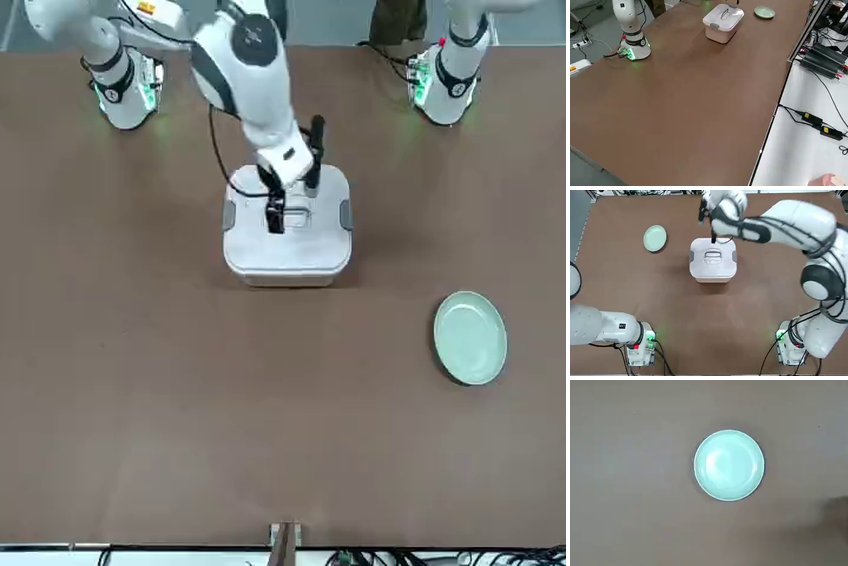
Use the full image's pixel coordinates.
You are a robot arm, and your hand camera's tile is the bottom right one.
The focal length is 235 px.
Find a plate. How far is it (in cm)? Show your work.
Position in the image: (729, 465)
Edge pixels: (693, 465), (764, 465)
Size in pixels = 764 − 693 = 71 px
Physical size ≈ 20.3 cm
Distance = focal length × physical size / size in pixels = 235 × 20.3 / 71 = 67.2 cm
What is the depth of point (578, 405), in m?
0.666
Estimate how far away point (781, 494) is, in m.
0.701
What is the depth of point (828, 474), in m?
0.699
